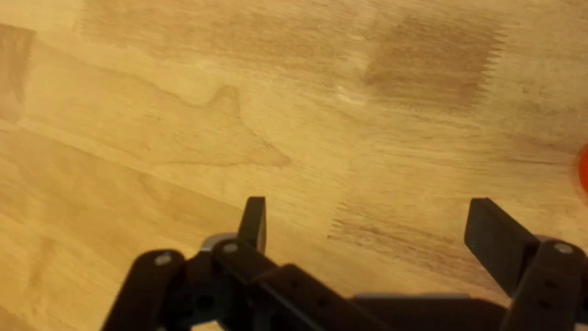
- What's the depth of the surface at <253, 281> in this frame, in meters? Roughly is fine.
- 0.09 m
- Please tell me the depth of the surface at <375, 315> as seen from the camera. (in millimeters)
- 84 mm
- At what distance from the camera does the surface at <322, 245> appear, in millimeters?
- 208 mm
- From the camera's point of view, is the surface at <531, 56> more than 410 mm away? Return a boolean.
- false
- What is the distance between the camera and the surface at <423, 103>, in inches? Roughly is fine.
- 7 in
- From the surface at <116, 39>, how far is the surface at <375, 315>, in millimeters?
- 259 mm
